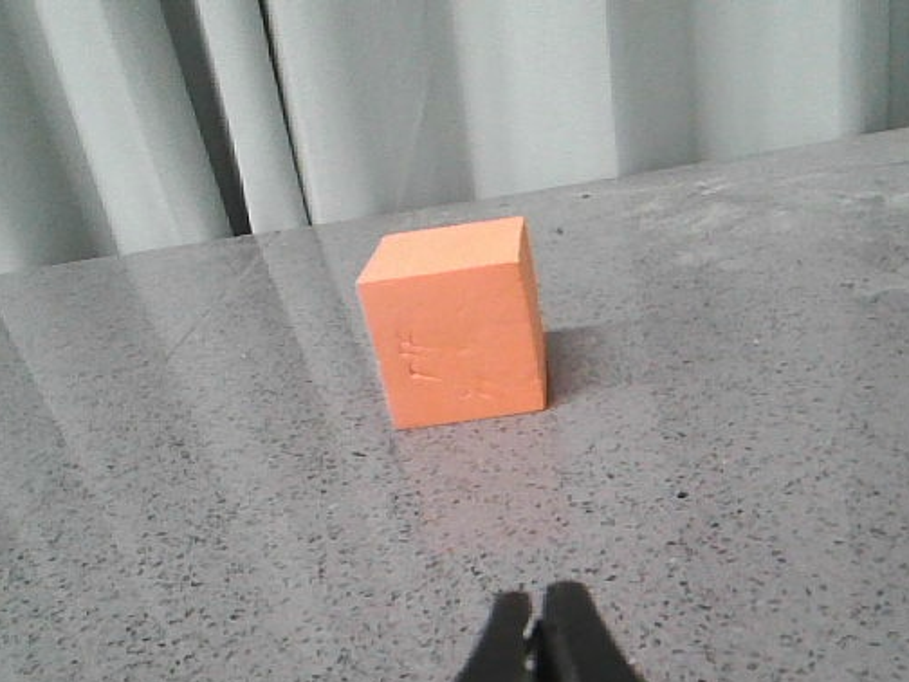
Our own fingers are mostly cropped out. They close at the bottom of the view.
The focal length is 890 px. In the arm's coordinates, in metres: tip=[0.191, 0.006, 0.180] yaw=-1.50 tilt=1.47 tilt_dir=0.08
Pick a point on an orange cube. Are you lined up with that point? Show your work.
Orange cube: at (459, 322)
Going straight down, the gripper lands: below the picture
Error right in the picture ≈ -0.038 m
Error up in the picture ≈ 0.214 m
Picture right, in the arm's axes = (cos(yaw), sin(yaw)) = (cos(-1.50), sin(-1.50)) = (0.071, -0.997)
Picture up, in the arm's axes = (-sin(yaw), cos(yaw)) = (0.997, 0.071)
Move = error right · picture right + error up · picture up = -0.038 · (0.071, -0.997) + 0.214 · (0.997, 0.071) = (0.211, 0.053) m
Goal = tip + move = (0.191, 0.006) + (0.211, 0.053) = (0.402, 0.059) m
Distance to move = √(0.211² + 0.053²) = 0.218 m
Lined up (within 0.02 m)? 0.218 ≥ 0.02, so no
